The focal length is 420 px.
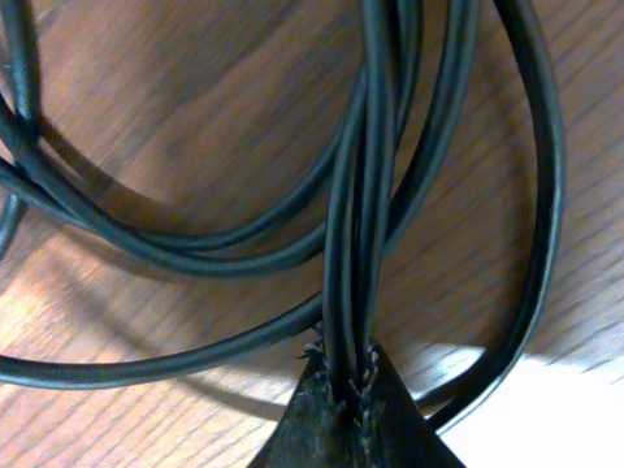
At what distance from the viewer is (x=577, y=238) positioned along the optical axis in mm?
80

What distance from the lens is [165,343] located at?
10.8cm

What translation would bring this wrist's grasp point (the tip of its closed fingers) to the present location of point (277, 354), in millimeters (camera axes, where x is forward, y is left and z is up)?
(7, 14, 6)

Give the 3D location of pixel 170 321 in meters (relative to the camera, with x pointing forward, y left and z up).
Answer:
(0.105, 0.034, -0.021)

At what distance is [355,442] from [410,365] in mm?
35

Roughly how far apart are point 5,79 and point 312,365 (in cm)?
9.3

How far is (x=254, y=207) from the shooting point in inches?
3.65

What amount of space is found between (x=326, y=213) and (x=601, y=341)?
63 millimetres

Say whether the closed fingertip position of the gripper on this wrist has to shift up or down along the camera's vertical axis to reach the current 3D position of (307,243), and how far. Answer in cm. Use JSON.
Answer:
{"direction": "up", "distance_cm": 3.2}

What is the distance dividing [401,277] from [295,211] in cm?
2.7

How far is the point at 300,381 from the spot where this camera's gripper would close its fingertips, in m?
0.015

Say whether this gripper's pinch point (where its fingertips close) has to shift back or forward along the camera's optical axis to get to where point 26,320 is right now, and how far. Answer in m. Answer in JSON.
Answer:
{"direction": "forward", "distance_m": 0.020}

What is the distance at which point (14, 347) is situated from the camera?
11.8 cm

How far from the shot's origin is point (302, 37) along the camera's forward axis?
8.1 cm

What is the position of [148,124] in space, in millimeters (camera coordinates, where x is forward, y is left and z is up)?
(93, 35, 24)

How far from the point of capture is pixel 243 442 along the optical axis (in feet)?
0.364

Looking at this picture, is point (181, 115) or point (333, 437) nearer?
point (333, 437)

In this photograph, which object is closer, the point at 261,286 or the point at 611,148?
the point at 611,148

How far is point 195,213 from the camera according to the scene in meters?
0.096

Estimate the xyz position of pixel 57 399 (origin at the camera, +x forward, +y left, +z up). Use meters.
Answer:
(0.120, 0.070, -0.046)

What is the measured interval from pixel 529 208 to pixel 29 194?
0.358ft

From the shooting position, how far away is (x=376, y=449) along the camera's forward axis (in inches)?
2.31

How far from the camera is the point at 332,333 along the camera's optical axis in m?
0.085

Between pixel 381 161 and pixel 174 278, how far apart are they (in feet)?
0.187

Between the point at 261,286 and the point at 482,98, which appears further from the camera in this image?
the point at 261,286
